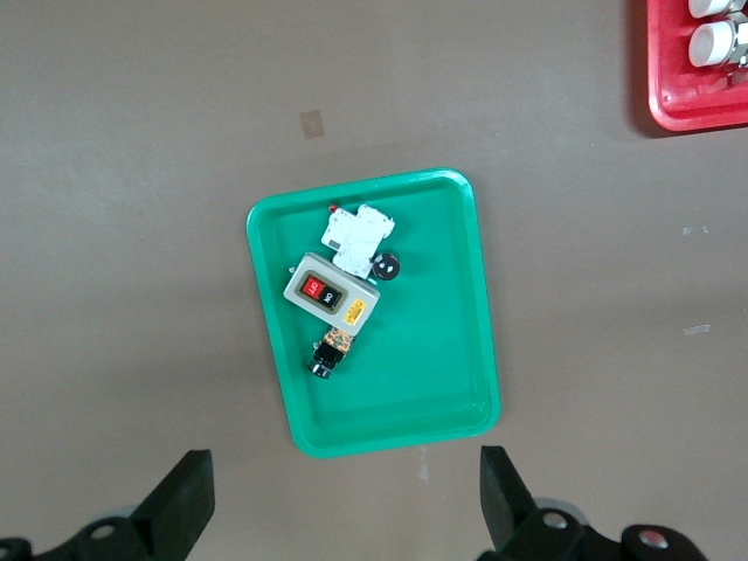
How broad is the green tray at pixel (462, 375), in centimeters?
I'd say 26.4cm.
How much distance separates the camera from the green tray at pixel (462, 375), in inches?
Roughly 22.8in.
